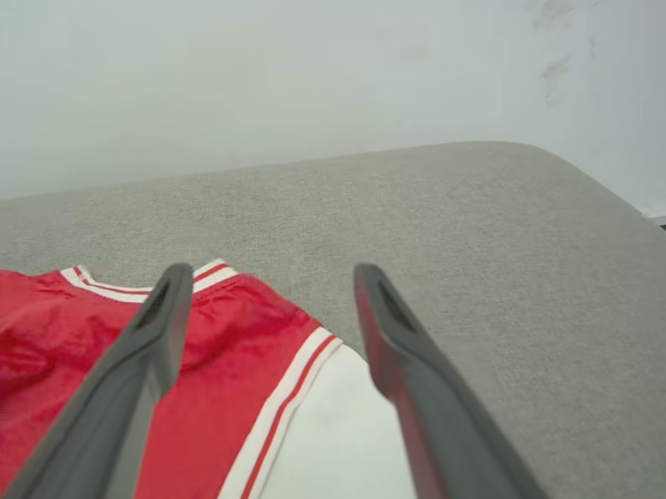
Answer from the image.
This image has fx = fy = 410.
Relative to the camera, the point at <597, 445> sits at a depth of 8.8 inches.
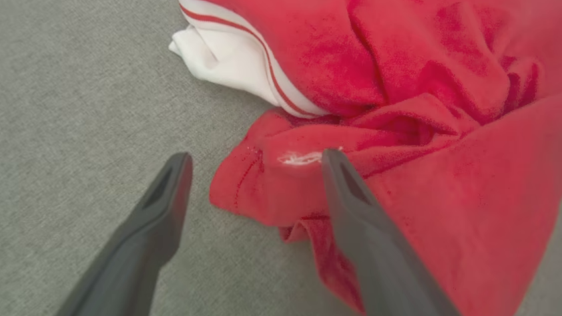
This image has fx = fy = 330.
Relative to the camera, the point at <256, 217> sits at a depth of 6.3 inches.
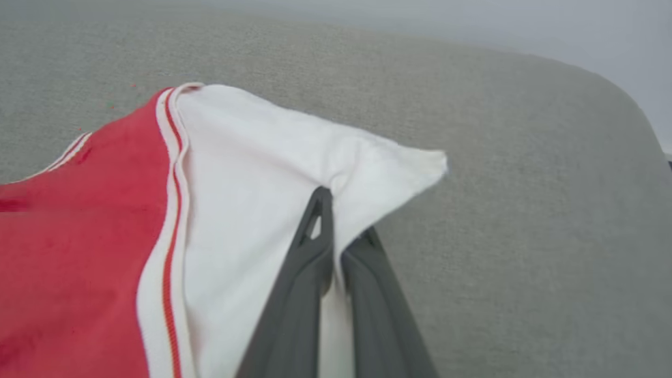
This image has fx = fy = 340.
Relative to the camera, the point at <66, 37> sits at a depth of 11.3 inches.
